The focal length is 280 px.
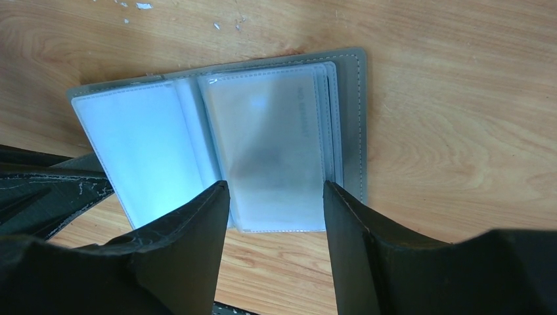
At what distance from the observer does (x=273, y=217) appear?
0.17 m

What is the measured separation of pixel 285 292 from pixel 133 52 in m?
0.19

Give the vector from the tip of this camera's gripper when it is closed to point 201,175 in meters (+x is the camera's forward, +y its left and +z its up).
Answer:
(0.012, 0.036, 0.007)

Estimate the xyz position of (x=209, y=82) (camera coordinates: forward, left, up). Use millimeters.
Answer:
(136, 32, 35)

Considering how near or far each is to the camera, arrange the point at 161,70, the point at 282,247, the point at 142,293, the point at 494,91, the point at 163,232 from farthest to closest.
1. the point at 282,247
2. the point at 161,70
3. the point at 494,91
4. the point at 163,232
5. the point at 142,293

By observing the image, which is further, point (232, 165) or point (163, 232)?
point (232, 165)

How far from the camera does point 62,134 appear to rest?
184 millimetres

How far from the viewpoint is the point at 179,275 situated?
0.247 feet

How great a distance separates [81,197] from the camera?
161 mm

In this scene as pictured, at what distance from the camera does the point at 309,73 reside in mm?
127

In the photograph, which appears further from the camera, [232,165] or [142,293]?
[232,165]

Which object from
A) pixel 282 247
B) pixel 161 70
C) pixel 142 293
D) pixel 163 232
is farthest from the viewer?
pixel 282 247

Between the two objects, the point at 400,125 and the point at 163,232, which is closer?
the point at 163,232

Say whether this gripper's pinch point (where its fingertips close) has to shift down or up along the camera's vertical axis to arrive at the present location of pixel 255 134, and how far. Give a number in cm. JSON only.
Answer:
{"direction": "up", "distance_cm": 2.9}

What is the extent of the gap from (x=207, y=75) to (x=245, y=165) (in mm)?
50

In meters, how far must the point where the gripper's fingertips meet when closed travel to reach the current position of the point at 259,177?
0.009

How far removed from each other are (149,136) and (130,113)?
0.01 m

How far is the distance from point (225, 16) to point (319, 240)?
14.2 centimetres

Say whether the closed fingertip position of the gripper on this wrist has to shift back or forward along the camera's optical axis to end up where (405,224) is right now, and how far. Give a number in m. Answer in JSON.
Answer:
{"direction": "forward", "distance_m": 0.018}

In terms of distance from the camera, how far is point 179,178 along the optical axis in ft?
0.53

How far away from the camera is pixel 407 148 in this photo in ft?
0.48

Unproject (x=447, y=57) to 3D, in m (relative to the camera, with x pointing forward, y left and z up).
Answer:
(0.125, -0.077, 0.044)

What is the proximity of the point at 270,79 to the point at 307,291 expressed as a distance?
0.16m

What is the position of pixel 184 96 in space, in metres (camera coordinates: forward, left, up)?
(0.140, 0.045, 0.030)

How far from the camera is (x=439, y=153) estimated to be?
0.14 meters

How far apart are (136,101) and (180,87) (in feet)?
0.08

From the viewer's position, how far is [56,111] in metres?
0.18
